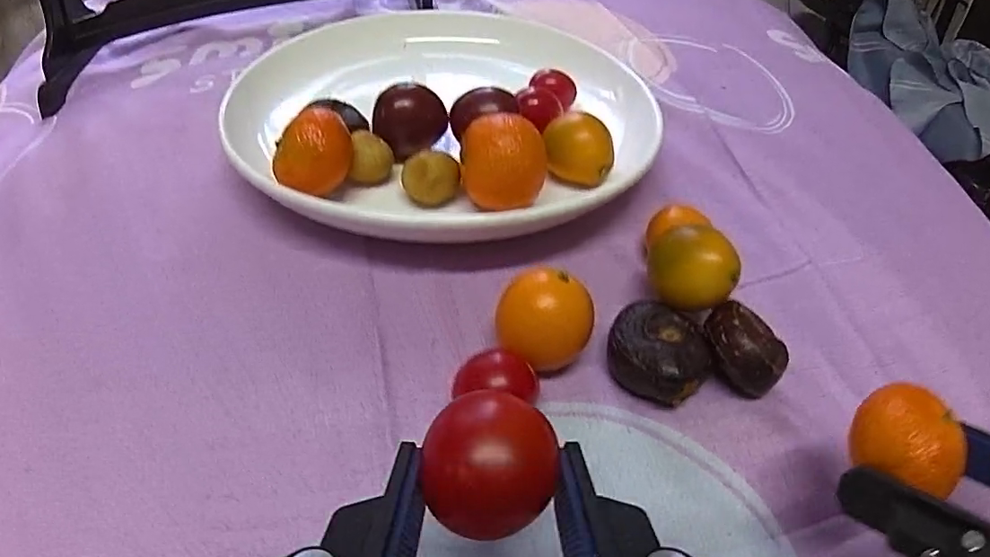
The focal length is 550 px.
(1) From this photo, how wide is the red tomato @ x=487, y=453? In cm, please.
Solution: Somewhere near 2.8 centimetres.
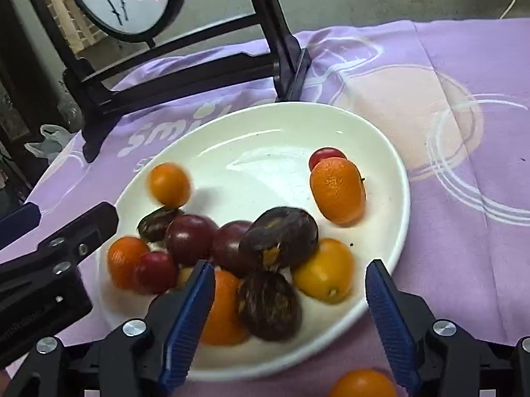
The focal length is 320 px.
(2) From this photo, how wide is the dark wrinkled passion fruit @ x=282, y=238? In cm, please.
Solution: Somewhere near 3.9 centimetres.
